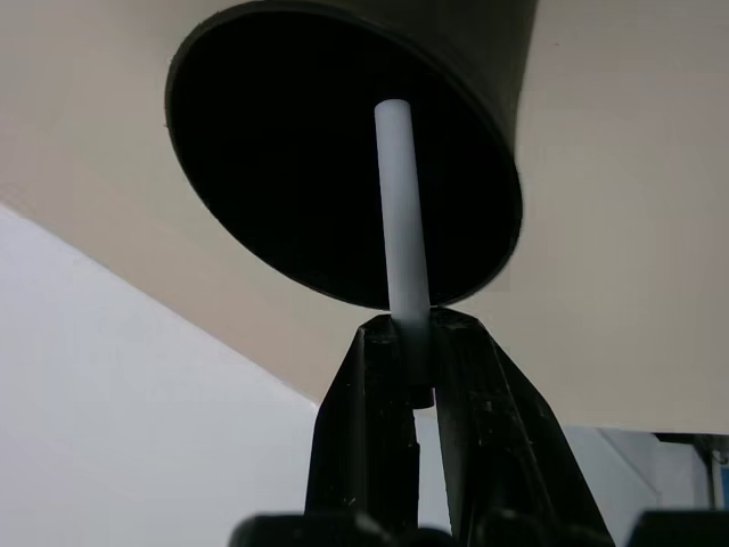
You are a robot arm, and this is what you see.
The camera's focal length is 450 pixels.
From where the picture was taken, the spot at pixel (x=664, y=359) is about 13.7in away.
Looking at the spot at pixel (x=403, y=323) and the spot at pixel (x=105, y=320), the camera sits closer to the spot at pixel (x=403, y=323).
Of the spot at pixel (x=383, y=192) and the spot at pixel (x=701, y=244), nearest the camera position is the spot at pixel (x=383, y=192).
Going straight from the spot at pixel (x=383, y=192) to the spot at pixel (x=58, y=347) covers 20.2in.
The vector from the white marker at (x=399, y=205) to the spot at pixel (x=105, y=320) has a length of 20.6in.
